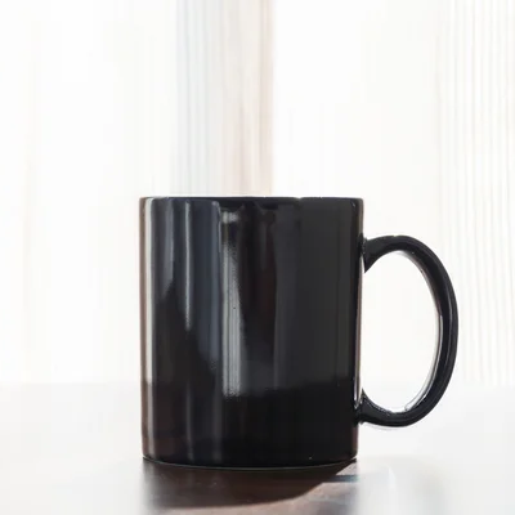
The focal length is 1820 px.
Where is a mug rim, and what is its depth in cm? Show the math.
Position in the image: (250, 197)
Edge pixels: (139, 197), (361, 200)
Span in the image = sqrt((361 - 139)^2 + (200 - 197)^2) = 222 px
Real span ≈ 8.0 cm
Depth = focal length * real span / span in the image = 1820 * 8.0 / 222 = 65.6 cm
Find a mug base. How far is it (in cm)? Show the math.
Position in the image: (259, 468)
Edge pixels: (143, 457), (352, 462)
Span in the image = sqrt((352 - 143)^2 + (462 - 457)^2) = 209 px
Real span ≈ 7.7 cm
Depth = focal length * real span / span in the image = 1820 * 7.7 / 209 = 67.1 cm
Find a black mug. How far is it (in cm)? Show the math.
Position in the image: (264, 328)
Edge pixels: (143, 341), (455, 313)
Span in the image = sqrt((455 - 143)^2 + (341 - 313)^2) = 313 px
Real span ≈ 11.4 cm
Depth = focal length * real span / span in the image = 1820 * 11.4 / 313 = 66.3 cm
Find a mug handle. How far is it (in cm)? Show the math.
Position in the image: (444, 330)
Edge pixels: (415, 422), (420, 242)
Span in the image = sqrt((420 - 415)^2 + (422 - 242)^2) = 180 px
Real span ≈ 6.8 cm
Depth = focal length * real span / span in the image = 1820 * 6.8 / 180 = 68.8 cm
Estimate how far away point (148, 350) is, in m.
0.684
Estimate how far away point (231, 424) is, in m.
0.659
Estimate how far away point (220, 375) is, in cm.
66.1
